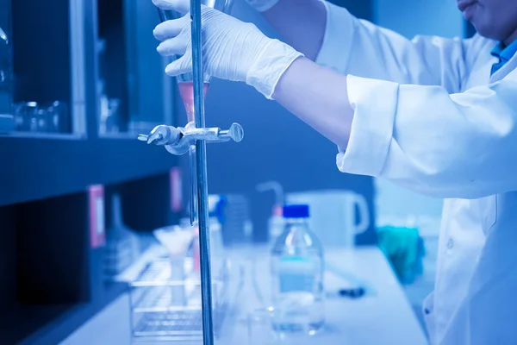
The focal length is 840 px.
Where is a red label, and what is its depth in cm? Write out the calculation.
Pixel: (175, 189)
Edge pixels: (174, 167), (177, 211)
Span in pixels = √((177 - 174)² + (211 - 167)²) = 44 px
Real span ≈ 11.7 cm
Depth = focal length × real span / span in pixels = 840 × 11.7 / 44 = 223.4 cm
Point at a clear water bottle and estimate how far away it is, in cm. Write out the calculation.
Pixel: (297, 275)
Edge pixels: (295, 206), (299, 330)
Span in pixels = √((299 - 295)² + (330 - 206)²) = 124 px
Real span ≈ 20.9 cm
Depth = focal length × real span / span in pixels = 840 × 20.9 / 124 = 141.6 cm
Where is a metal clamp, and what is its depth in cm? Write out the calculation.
Pixel: (189, 136)
Edge pixels: (138, 139), (243, 133)
Span in pixels = √((243 - 138)² + (139 - 133)²) = 105 px
Real span ≈ 12.4 cm
Depth = focal length × real span / span in pixels = 840 × 12.4 / 105 = 99.2 cm
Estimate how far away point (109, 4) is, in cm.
179.2
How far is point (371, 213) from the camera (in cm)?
202.4
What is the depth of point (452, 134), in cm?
103.0
